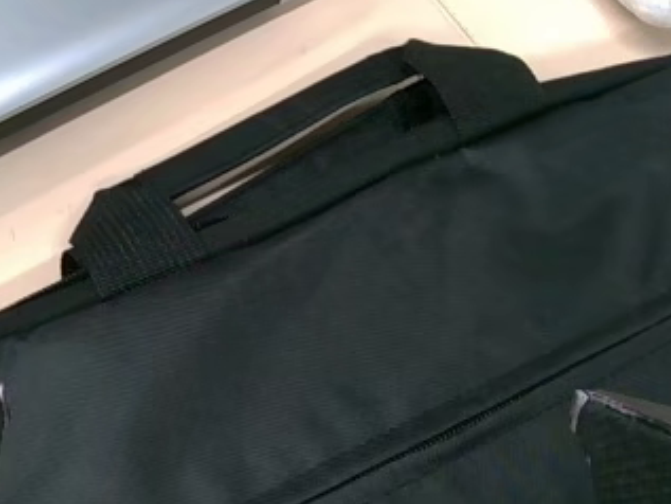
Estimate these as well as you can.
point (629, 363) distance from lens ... 265 mm
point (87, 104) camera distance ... 291 mm
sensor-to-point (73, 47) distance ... 274 mm
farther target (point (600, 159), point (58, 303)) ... Point (600, 159)
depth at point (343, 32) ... 333 mm
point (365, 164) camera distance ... 286 mm
